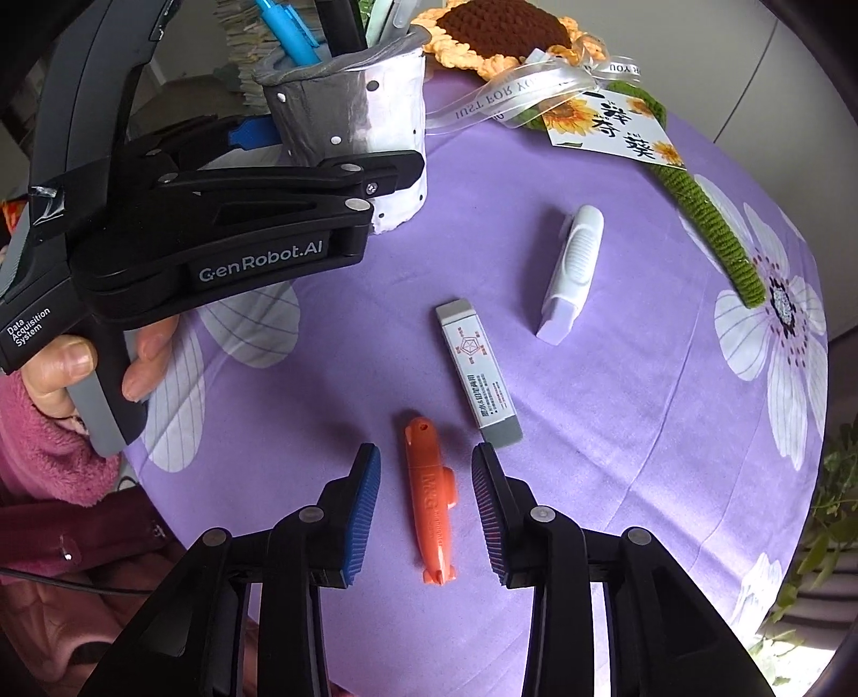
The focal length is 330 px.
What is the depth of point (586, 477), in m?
0.122
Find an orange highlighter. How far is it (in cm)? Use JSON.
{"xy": [431, 514], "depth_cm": 11.5}
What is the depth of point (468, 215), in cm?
16.2
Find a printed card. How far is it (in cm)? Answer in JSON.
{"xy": [616, 125], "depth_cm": 15.7}
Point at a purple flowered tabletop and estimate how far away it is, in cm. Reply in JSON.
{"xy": [616, 429], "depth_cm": 12.8}
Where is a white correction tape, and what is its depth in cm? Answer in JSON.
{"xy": [571, 267], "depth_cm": 12.8}
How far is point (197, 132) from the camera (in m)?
0.095
